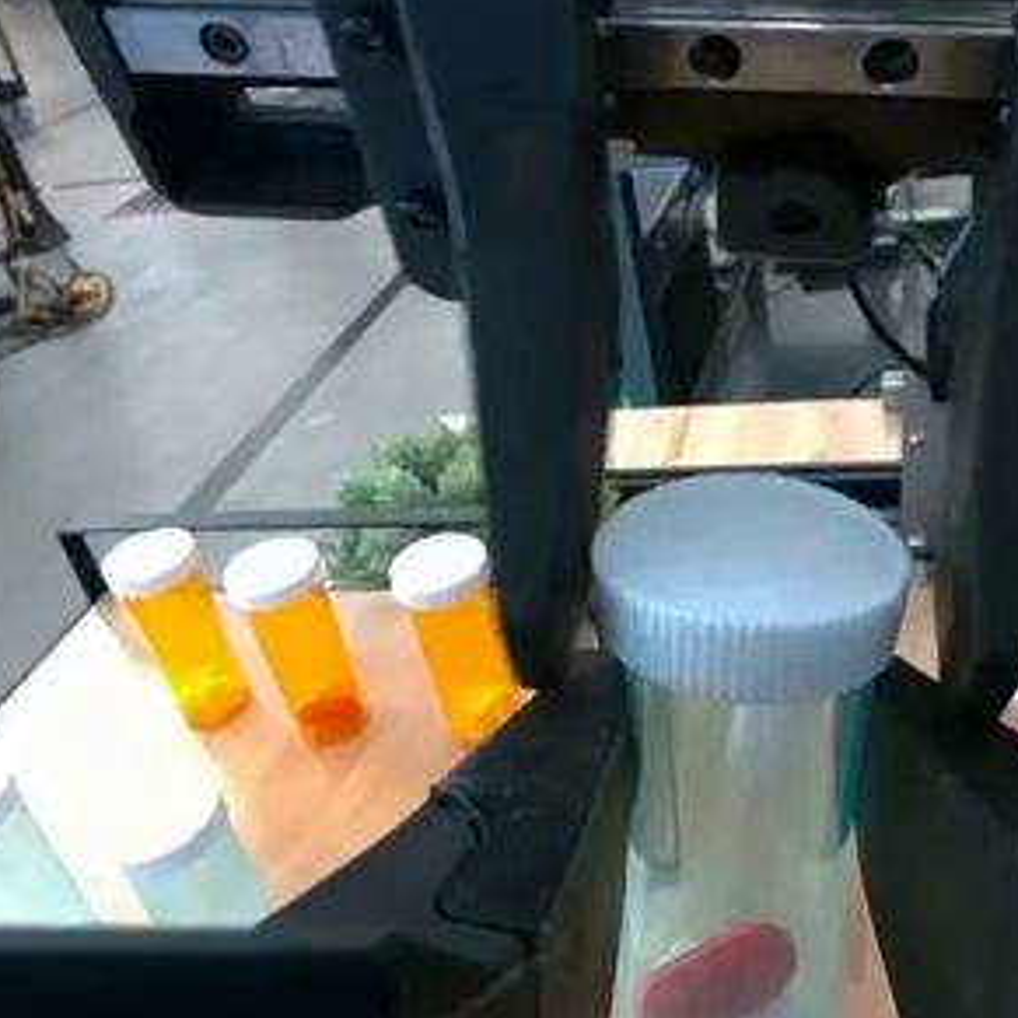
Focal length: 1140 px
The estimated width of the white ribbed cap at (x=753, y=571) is 2.6 centimetres.
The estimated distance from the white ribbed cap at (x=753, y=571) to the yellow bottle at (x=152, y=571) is 28.5 centimetres.
